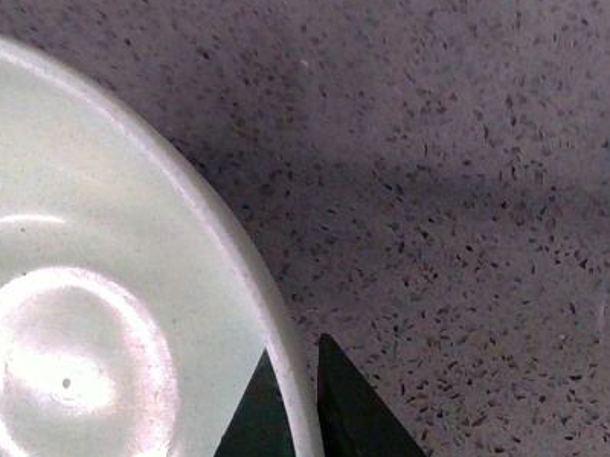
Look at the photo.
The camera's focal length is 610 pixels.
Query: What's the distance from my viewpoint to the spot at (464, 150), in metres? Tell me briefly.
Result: Approximately 0.180m.
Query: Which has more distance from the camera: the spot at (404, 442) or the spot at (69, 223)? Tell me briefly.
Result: The spot at (69, 223) is farther.
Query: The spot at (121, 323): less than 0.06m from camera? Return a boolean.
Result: false
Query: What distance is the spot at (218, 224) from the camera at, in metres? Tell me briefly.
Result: 0.075m or so.
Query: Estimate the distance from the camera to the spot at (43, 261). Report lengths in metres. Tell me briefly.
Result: Estimated at 0.136m.
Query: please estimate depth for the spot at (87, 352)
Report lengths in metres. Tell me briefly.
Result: Looks like 0.139m.
